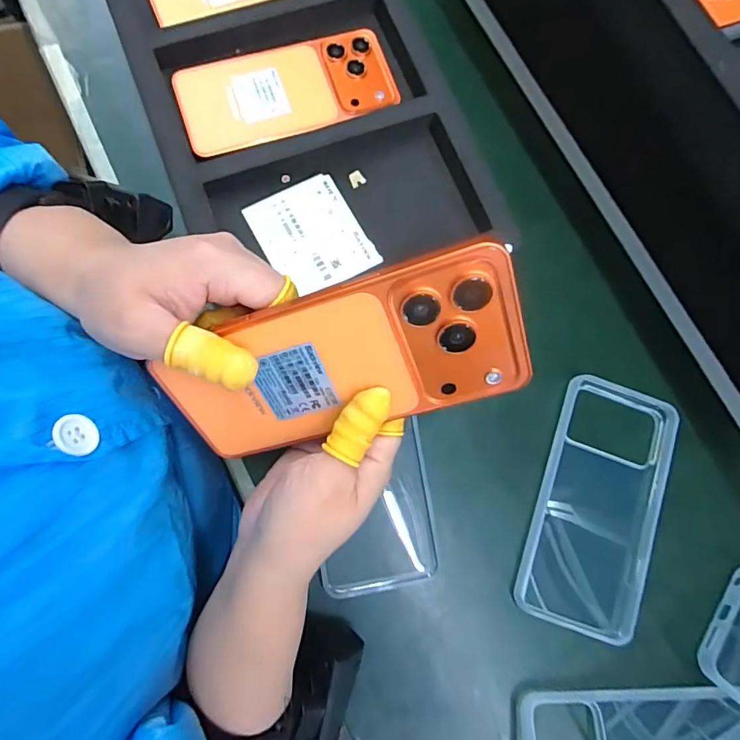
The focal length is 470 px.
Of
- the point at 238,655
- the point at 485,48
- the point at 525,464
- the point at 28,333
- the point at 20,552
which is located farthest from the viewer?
the point at 485,48

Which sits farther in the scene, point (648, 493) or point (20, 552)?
point (648, 493)

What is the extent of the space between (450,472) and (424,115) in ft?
0.864

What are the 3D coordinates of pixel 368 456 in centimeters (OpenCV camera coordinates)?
(-0.2, 4.1, 22.9)

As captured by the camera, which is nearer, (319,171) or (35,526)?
(35,526)

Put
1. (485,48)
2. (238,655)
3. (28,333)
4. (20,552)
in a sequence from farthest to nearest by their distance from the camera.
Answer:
(485,48)
(238,655)
(28,333)
(20,552)

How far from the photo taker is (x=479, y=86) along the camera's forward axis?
40.5cm

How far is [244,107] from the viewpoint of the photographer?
34.6 cm

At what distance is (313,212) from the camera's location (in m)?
0.345

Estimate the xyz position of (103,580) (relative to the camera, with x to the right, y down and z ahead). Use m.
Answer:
(-0.114, 0.089, 0.194)

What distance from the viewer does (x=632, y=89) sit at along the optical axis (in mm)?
302

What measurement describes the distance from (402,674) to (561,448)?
185 millimetres

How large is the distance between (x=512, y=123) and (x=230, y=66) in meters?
0.234

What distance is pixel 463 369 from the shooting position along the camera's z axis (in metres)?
0.210

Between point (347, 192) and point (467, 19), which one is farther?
point (467, 19)

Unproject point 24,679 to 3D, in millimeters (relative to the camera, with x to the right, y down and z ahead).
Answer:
(-121, 107, 156)

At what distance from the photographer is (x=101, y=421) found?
21.8 centimetres

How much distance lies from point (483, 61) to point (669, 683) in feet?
1.588

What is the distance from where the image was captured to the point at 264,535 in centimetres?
21.5

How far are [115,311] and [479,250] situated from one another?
0.148 meters

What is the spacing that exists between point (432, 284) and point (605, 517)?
253 mm

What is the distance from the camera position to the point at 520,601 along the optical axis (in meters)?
0.322

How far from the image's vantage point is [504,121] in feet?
1.306
